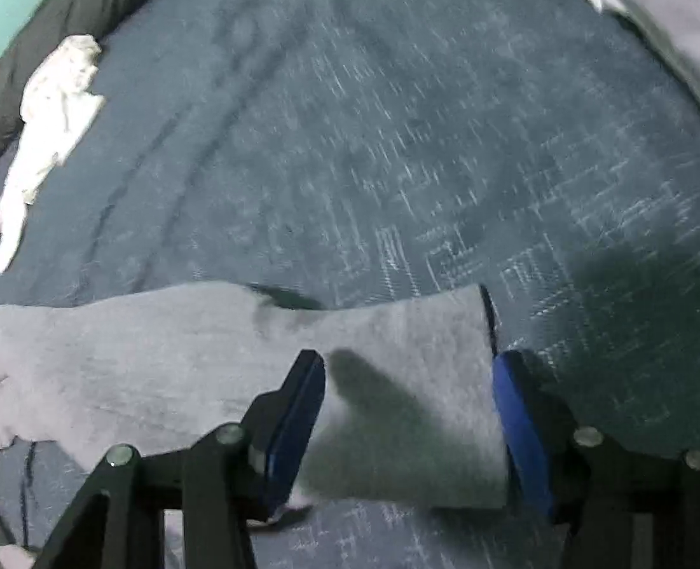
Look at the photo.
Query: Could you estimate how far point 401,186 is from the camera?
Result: 17.0 cm.
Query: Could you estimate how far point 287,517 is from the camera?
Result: 14.5 cm.
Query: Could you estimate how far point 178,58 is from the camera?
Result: 34.3 cm.
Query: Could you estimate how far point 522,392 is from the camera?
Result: 9.1 cm.
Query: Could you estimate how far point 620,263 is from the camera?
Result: 11.6 cm.
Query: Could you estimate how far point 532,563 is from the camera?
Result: 9.7 cm.
